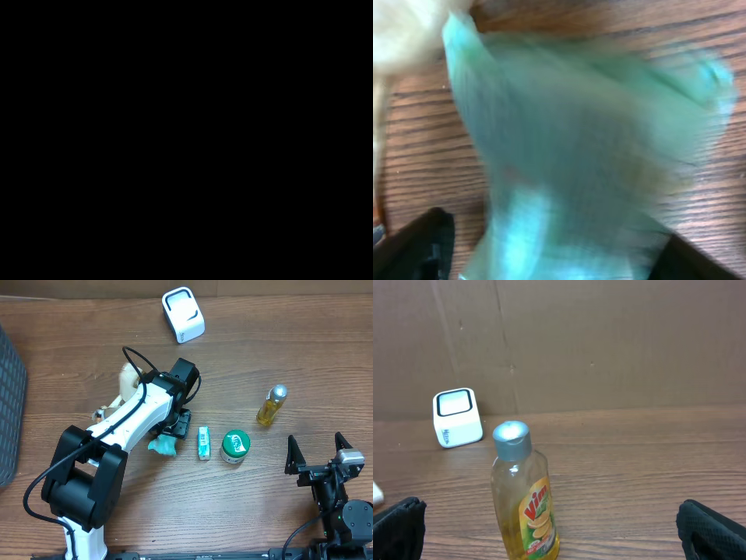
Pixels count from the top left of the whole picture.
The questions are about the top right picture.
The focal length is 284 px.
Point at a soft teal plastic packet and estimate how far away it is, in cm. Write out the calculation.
Pixel: (582, 141)
Edges: (475, 146), (710, 146)
Size in pixels = 710 − 475 = 235 px
Actual size ≈ 9.6 cm
Distance = focal length × actual size ÷ size in pixels = 284 × 9.6 ÷ 235 = 11.6 cm
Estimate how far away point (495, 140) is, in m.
0.117
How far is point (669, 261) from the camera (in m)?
0.067
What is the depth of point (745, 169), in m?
0.114
